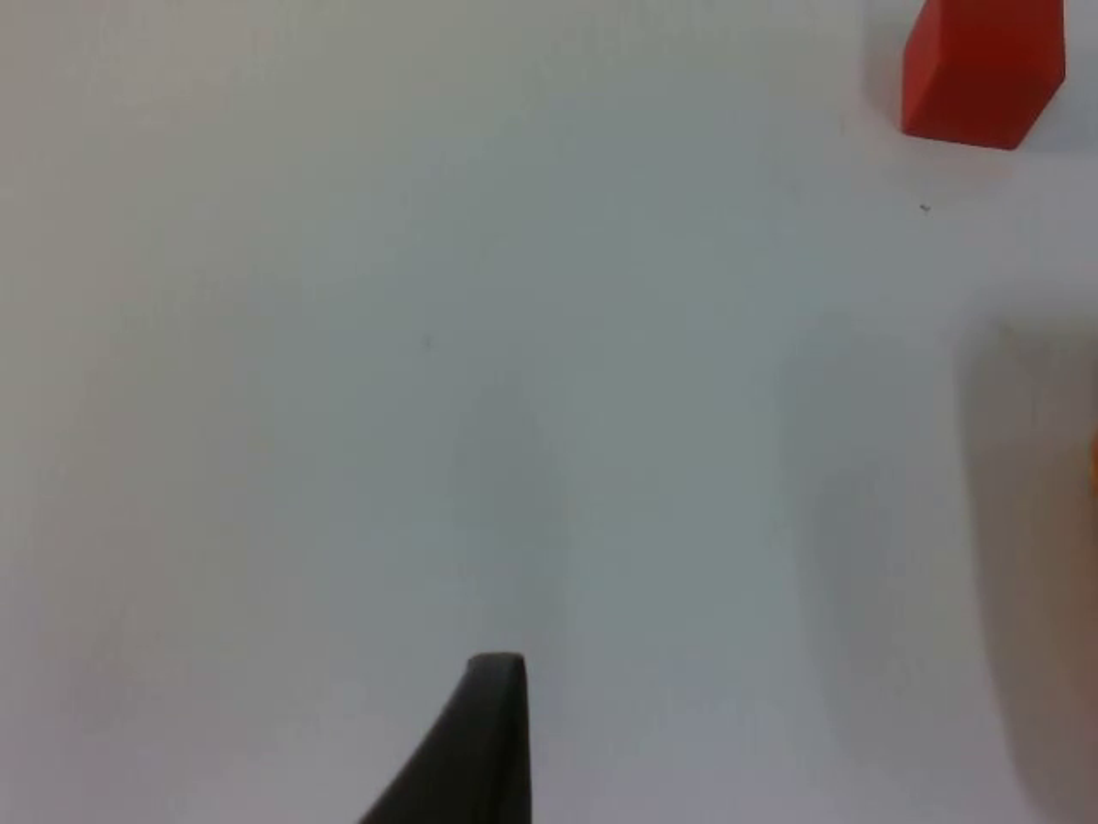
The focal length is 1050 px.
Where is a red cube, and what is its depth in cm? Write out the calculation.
Location: (982, 69)
Endpoints: (903, 75), (1064, 75)
Size in the image = 1064 - 903 = 161 px
Real size: about 6.8 cm
Depth = focal length * real size / size in the image = 1050 * 6.8 / 161 = 44.3 cm
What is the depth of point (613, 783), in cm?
35.5
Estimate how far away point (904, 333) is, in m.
0.421
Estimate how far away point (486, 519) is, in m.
0.389
